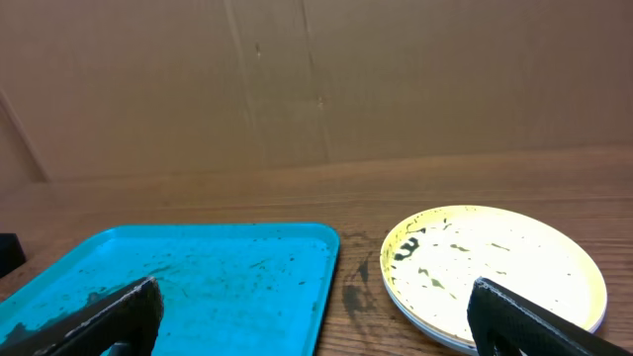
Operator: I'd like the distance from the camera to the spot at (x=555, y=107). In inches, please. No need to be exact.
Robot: 20 in
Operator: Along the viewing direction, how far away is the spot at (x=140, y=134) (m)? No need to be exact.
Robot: 0.75 m
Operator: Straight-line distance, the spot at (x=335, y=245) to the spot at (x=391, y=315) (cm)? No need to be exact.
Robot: 11 cm
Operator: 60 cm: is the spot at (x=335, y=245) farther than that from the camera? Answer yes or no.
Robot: no
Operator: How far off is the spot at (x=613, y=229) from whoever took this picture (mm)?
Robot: 347 mm
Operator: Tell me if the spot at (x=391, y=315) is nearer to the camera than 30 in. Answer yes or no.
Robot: yes
